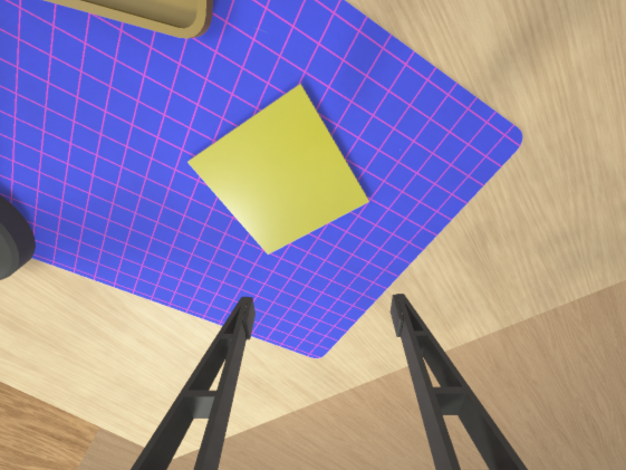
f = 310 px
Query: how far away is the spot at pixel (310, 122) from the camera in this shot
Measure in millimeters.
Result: ~200 millimeters.
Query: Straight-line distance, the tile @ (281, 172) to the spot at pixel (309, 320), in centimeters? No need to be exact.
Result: ~16 centimeters.
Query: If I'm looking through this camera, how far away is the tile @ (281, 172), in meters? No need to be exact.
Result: ~0.22 meters.
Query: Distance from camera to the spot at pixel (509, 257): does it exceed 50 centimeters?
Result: No.
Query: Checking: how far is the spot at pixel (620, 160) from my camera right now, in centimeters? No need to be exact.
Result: ~22 centimeters.
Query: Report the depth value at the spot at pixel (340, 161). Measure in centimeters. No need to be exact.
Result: ~21 centimeters.
